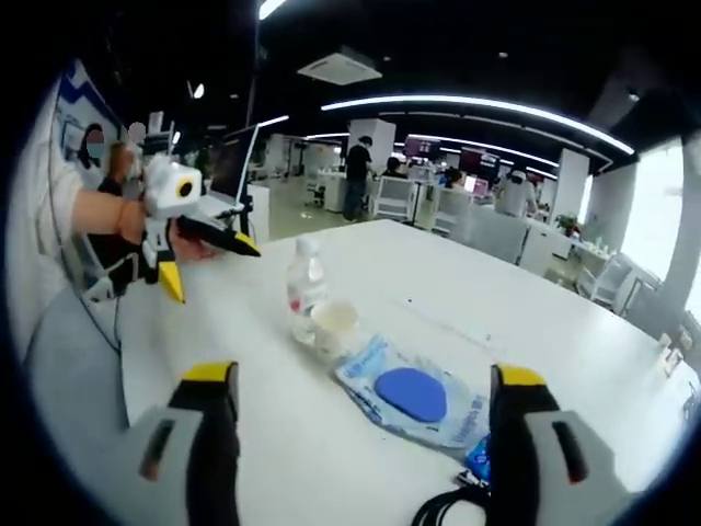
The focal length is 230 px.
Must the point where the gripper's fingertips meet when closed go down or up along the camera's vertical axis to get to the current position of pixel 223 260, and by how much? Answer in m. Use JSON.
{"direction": "up", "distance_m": 0.072}

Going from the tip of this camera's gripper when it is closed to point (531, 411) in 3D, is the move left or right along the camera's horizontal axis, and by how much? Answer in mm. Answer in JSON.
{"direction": "right", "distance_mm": 46}

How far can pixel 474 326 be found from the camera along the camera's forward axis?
447 mm

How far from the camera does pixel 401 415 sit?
249 mm

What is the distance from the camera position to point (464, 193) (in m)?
2.25

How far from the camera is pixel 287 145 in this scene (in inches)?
206.43

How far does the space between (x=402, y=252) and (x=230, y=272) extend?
55.3 cm

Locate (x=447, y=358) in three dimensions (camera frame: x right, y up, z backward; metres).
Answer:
(0.149, -0.162, -0.357)

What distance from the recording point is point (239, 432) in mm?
197

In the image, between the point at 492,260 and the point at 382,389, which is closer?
the point at 382,389

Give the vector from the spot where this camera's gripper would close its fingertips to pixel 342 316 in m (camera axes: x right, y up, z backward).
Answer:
(-0.038, -0.015, -0.187)

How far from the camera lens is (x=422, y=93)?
3229 millimetres

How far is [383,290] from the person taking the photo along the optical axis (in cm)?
54.9

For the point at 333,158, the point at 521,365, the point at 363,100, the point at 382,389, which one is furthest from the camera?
the point at 333,158

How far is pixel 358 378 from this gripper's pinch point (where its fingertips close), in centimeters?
20.3

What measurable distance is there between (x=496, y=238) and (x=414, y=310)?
3.122ft

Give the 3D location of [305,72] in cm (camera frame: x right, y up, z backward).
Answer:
(-81.9, 280.7, -238.6)

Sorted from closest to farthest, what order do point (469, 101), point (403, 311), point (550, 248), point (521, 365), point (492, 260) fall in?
point (521, 365), point (403, 311), point (492, 260), point (550, 248), point (469, 101)

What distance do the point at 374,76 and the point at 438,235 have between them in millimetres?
2487

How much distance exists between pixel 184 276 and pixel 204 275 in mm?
64

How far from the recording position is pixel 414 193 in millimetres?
3225

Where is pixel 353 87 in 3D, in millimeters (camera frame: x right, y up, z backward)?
(-162, 3558, -3559)

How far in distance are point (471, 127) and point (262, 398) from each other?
6.41m

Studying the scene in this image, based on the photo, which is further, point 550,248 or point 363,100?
point 363,100

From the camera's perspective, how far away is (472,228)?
1.22m

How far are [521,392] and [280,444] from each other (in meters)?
0.26

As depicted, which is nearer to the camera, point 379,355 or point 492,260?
point 379,355
